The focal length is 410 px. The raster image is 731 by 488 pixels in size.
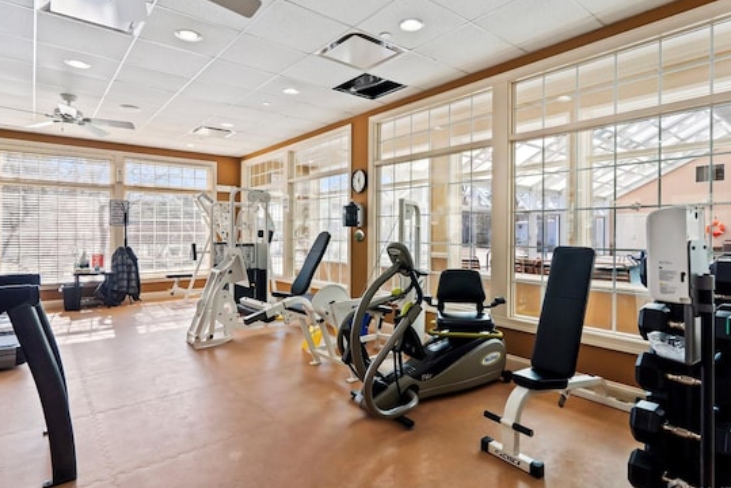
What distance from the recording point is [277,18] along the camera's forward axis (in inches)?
123

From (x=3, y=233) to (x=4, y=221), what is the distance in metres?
0.20

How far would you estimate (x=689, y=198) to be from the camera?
115 inches

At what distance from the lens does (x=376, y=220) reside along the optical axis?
548 centimetres

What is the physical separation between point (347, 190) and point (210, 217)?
1939 mm

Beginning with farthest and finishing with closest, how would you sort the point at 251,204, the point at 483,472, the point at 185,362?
the point at 251,204 → the point at 185,362 → the point at 483,472

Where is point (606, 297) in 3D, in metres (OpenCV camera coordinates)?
(1.99, 0.44, 3.38)

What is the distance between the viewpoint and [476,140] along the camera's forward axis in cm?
430

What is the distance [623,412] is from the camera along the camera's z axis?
9.93 feet

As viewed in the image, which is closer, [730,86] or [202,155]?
[730,86]

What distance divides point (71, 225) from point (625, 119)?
8.29 meters

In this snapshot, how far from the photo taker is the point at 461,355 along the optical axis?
3.41 m

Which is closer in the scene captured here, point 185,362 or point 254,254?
point 185,362

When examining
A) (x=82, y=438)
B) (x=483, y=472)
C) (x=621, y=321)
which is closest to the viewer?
(x=483, y=472)

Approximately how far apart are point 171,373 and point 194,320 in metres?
1.20

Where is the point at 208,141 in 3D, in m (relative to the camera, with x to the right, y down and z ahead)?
(-2.80, -1.83, 7.43)

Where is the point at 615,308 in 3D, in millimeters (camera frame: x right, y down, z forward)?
(2023, 520, 3321)

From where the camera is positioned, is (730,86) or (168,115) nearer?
(730,86)

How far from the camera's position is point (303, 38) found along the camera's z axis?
136 inches

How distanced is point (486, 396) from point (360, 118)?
3.95m

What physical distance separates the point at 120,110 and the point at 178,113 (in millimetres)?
734

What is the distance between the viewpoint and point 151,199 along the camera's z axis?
8039mm

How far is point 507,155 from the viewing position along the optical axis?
3887 mm
